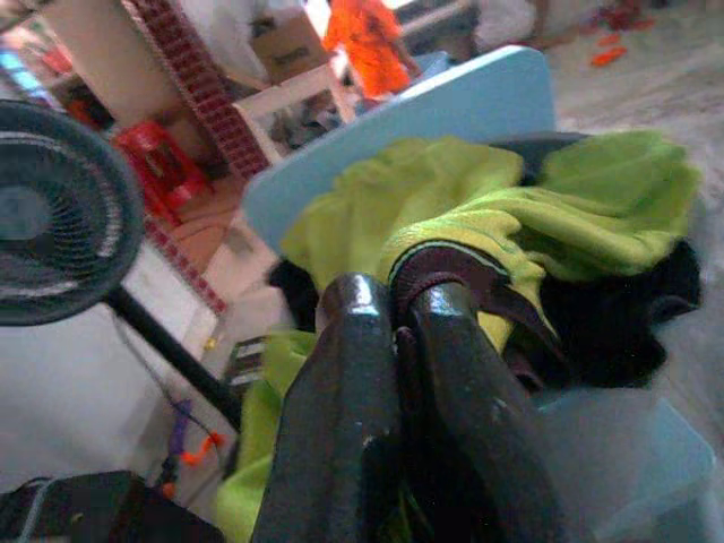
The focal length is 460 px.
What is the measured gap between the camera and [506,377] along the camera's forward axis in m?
0.065

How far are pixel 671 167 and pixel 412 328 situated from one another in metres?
0.314

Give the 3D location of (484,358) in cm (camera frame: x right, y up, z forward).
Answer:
(1.7, -1.3, 6.7)

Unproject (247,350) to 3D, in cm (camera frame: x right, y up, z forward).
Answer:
(-26.7, -17.9, 103.9)

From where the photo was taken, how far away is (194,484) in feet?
3.315

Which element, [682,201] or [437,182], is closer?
[682,201]

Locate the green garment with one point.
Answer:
(475, 215)

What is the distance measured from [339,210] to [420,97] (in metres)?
0.187

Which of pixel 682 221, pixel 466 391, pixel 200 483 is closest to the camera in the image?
pixel 466 391

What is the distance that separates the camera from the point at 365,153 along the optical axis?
0.504 metres

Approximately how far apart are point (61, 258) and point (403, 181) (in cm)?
43.9

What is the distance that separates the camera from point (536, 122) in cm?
50.4

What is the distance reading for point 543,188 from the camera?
1.140 feet

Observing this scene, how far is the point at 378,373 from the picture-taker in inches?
2.54

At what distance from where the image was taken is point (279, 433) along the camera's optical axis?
63 millimetres

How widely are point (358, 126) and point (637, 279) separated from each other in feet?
1.099

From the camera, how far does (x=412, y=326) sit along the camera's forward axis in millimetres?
79

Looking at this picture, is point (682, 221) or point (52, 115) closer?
point (682, 221)
